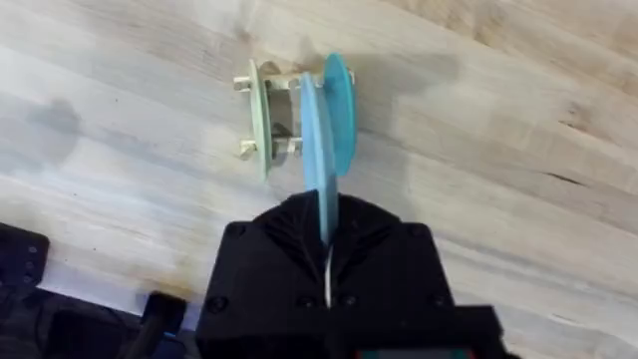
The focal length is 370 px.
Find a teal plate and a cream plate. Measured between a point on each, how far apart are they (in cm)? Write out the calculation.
Teal plate: pixel (345, 105), depth: about 29.9 cm
Cream plate: pixel (258, 119), depth: about 29.9 cm
Difference in the image plane: about 7.2 cm
Depth difference = 29.9 - 29.9 = 0.0 cm
Straight-line distance = sqrt(difference in the image plane^2 + depth difference^2) = sqrt(7.2^2 + 0.0^2) = 7.2 cm
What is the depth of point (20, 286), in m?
0.433
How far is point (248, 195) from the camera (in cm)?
42.9
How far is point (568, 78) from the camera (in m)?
0.411
